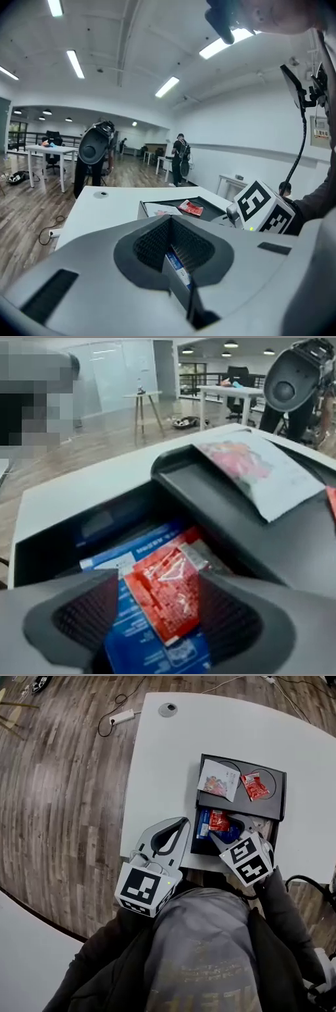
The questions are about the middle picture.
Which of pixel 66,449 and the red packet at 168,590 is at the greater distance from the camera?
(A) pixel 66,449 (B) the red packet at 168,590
A
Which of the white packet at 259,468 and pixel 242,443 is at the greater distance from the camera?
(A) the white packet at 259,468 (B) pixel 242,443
B
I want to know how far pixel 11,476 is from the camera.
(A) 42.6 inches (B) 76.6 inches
B
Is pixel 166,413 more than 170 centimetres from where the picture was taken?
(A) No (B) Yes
B
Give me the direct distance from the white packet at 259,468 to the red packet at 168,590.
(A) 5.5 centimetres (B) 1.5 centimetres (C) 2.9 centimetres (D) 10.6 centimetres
D
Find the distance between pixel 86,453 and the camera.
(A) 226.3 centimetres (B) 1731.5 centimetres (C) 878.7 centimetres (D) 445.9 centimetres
A
